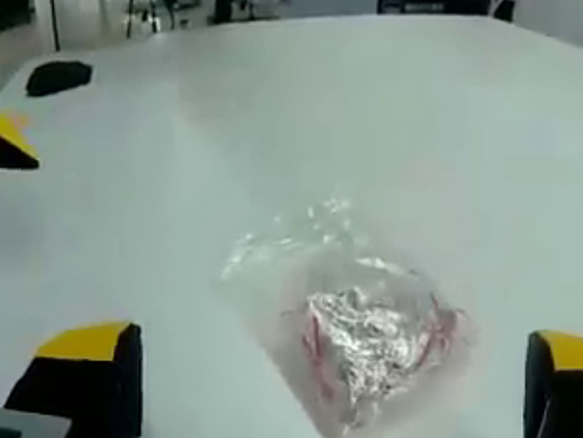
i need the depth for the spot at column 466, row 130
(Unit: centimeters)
34.7 cm
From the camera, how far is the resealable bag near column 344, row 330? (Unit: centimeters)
17.8 cm
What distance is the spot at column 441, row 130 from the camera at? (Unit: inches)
13.7 in
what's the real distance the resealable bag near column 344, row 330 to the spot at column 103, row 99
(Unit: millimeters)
399 mm
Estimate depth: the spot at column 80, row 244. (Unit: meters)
0.224 m
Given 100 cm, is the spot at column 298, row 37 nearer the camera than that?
yes
